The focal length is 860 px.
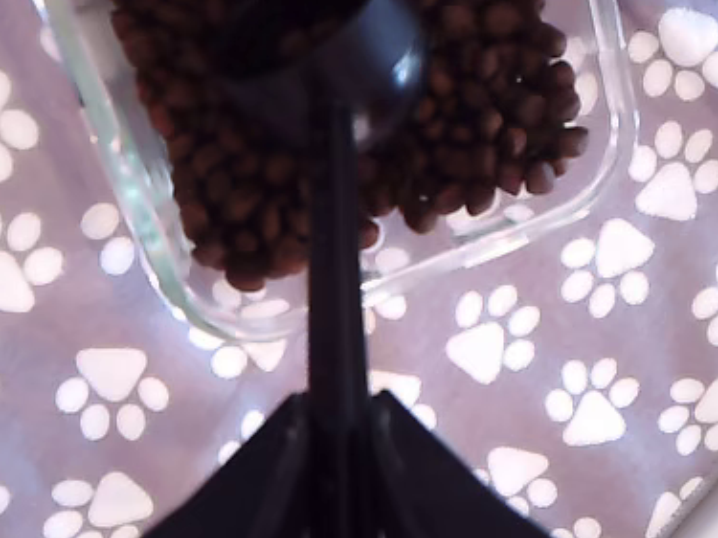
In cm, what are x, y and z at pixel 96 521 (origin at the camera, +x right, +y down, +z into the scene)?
(-8.3, 7.9, 27.3)

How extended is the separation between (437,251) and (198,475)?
0.10 m

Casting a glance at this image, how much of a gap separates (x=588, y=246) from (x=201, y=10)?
0.15 m

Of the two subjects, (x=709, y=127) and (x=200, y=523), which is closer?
(x=200, y=523)

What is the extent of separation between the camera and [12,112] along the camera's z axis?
0.23 m

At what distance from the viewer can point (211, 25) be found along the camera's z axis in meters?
0.20

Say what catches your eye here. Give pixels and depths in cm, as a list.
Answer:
- spoon (332, 144): 16.8 cm

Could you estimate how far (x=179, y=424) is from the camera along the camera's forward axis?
0.881 ft

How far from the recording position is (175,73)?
0.21m

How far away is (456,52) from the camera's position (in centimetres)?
21.6

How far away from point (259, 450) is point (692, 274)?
0.736 ft

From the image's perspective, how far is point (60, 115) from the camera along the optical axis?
0.23 metres

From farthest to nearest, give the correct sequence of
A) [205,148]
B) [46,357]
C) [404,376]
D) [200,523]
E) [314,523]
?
[404,376] > [46,357] > [205,148] > [314,523] > [200,523]

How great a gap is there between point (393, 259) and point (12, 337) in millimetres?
116

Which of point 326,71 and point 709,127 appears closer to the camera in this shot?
point 326,71

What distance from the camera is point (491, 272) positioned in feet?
0.92

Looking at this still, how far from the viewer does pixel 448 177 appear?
0.726 feet

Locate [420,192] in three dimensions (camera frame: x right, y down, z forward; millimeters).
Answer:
(16, -20, 222)
